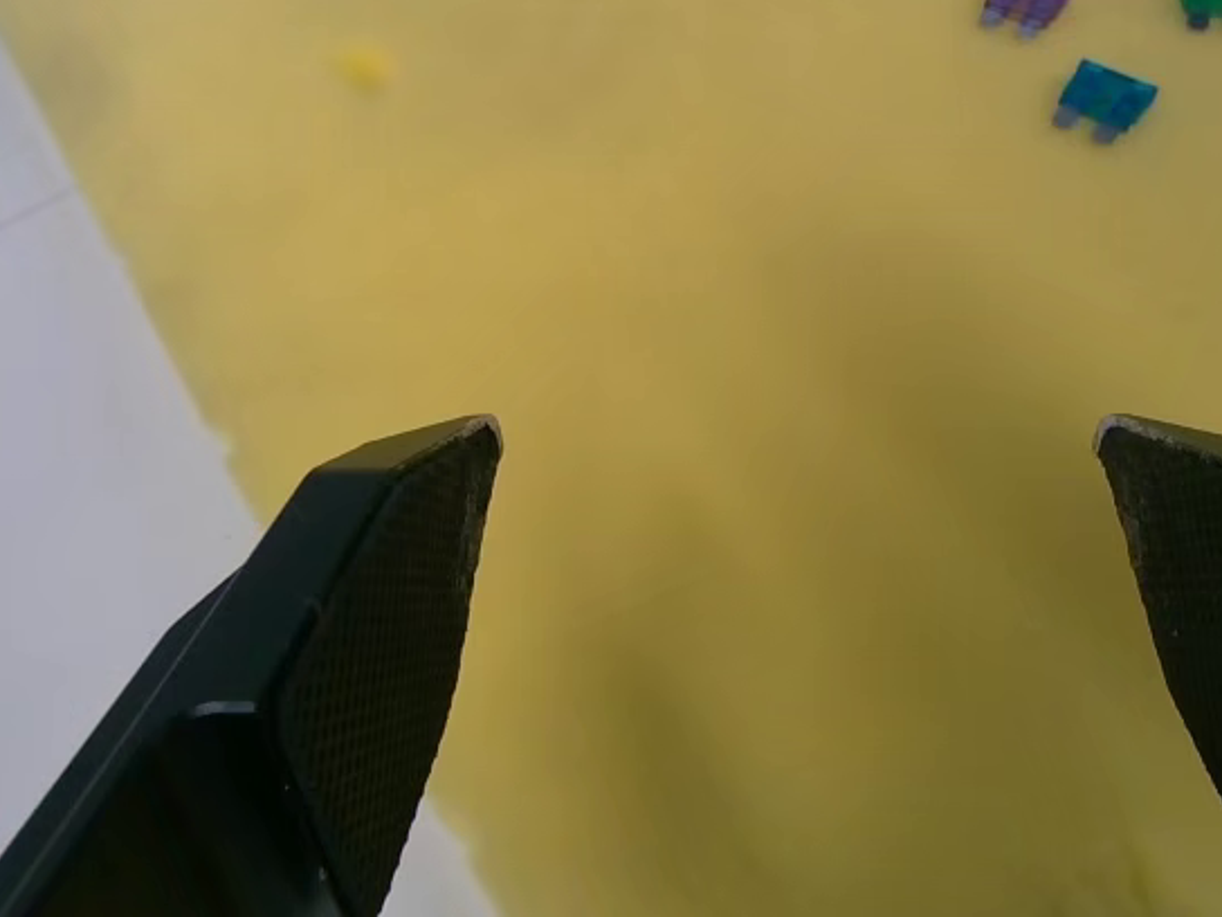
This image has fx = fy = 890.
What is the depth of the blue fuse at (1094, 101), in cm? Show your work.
Physical size ≈ 1.8 cm
Opposite edges: (1065, 90), (1138, 118)
Apparent size = √((1138 - 1065)² + (118 - 90)²) = 78 px
Depth = focal length · physical size / apparent size = 890 · 1.8 / 78 = 20.5 cm
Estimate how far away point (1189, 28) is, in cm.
22.0
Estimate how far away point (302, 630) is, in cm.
5.9
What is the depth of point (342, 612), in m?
0.06
